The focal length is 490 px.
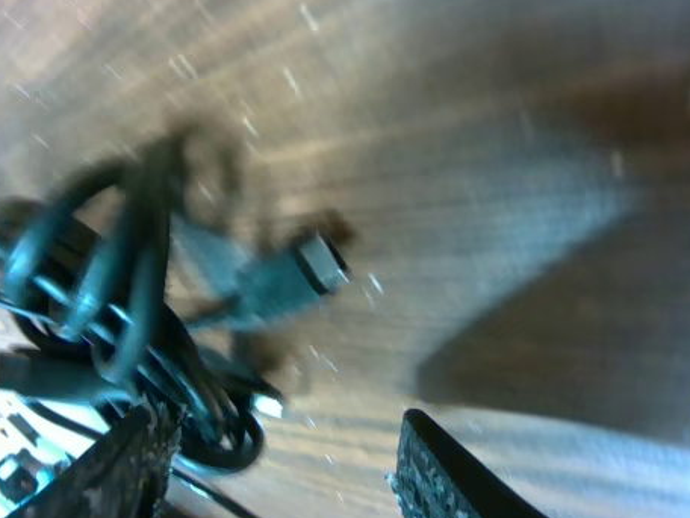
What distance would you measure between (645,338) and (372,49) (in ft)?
0.17

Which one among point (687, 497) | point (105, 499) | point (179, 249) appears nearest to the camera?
point (105, 499)

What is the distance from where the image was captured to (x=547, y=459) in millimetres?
95

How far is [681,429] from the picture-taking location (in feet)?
0.25

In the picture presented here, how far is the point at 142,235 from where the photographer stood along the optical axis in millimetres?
89

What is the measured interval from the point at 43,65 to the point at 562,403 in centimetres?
12.3

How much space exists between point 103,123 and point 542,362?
98mm

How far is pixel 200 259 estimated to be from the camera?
0.12 meters

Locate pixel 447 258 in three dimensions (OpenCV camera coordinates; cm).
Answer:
(1.5, 0.0, 7.7)

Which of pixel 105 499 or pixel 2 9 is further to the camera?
pixel 2 9

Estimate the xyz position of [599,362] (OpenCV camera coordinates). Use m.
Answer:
(0.036, 0.015, 0.075)

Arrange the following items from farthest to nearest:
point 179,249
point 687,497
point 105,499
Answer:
point 179,249 > point 687,497 > point 105,499

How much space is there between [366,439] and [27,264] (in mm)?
90

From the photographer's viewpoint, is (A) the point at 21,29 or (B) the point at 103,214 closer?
(A) the point at 21,29

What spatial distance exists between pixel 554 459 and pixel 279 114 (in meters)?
0.08

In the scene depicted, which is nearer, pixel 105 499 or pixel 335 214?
pixel 105 499

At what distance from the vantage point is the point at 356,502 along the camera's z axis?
157 millimetres

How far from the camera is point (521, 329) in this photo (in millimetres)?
79

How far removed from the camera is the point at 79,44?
0.09 metres

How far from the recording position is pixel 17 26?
0.10 m

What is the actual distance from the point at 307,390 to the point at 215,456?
0.092ft

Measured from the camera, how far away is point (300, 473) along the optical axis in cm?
16.9

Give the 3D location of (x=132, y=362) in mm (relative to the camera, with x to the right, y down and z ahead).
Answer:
(-42, 20, 93)
